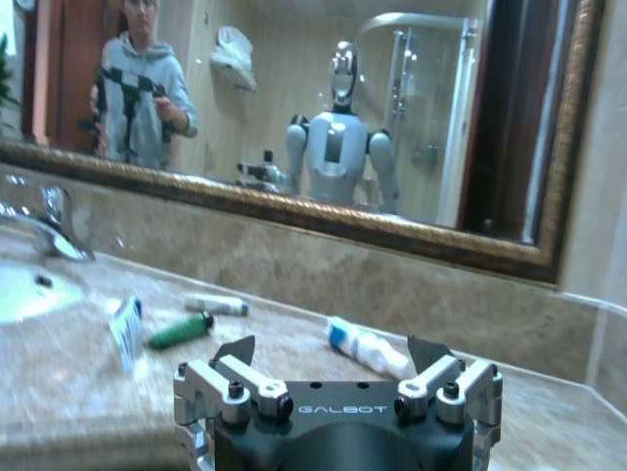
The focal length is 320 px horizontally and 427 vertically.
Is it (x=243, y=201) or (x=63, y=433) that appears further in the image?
(x=243, y=201)

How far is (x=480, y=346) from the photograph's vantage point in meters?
0.616

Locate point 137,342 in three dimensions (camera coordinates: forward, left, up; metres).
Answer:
(0.427, 0.237, -0.107)

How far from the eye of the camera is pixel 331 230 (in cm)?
67.7

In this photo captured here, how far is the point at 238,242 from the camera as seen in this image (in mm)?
718

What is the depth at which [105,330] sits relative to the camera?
458 mm

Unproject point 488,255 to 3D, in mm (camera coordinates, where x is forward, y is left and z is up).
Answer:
(615, -339, -29)

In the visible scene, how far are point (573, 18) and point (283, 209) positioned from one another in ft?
2.020

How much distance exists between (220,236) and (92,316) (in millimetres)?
285

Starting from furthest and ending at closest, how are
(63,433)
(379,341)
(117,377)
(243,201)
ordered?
1. (243,201)
2. (379,341)
3. (117,377)
4. (63,433)

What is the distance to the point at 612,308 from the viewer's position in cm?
57.2

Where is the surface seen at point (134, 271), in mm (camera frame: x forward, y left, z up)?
(717, 402, -60)

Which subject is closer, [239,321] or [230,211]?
[239,321]

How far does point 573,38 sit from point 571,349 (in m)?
0.433

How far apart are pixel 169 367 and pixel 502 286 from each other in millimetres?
589

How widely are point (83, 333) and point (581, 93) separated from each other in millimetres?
882

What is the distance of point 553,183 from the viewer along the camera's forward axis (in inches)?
23.22

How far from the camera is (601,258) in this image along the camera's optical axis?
0.601m

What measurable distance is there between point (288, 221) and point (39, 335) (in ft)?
1.410

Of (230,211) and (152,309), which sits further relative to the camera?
(230,211)

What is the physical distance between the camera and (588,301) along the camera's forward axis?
23.25 inches

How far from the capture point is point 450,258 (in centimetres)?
63.1

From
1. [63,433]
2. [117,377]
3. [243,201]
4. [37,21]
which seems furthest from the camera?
[37,21]
